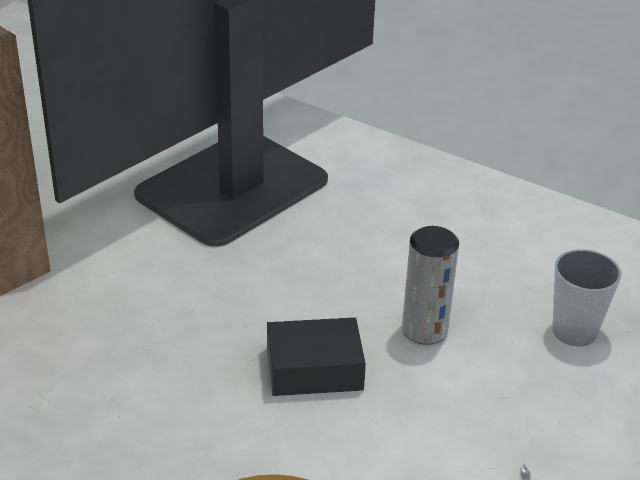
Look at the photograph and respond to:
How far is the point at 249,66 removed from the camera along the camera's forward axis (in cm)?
141.4

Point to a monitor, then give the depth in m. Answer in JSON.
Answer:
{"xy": [181, 87], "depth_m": 1.380}

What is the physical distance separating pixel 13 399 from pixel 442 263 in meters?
0.47

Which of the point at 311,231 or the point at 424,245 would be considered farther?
the point at 311,231

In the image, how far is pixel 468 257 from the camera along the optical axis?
4.732ft

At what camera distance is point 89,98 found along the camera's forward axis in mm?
1279

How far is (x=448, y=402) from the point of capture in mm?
1245

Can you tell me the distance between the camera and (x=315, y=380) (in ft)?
4.06

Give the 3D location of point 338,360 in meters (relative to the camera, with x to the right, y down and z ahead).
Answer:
(0.020, 0.127, 1.233)

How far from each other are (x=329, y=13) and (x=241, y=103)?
0.634ft

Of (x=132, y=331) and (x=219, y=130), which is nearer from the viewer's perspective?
(x=132, y=331)

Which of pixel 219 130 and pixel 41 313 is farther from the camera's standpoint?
pixel 219 130

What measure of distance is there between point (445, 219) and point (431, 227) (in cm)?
24.1

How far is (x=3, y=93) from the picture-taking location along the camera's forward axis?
4.034ft

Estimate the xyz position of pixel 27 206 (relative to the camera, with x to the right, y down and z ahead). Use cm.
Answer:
(-33.2, -3.8, 132.6)

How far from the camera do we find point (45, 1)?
3.856ft

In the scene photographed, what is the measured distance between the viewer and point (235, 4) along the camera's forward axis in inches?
53.24

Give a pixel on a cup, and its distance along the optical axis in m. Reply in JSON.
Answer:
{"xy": [579, 303], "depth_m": 1.272}

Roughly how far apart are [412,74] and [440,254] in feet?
8.26
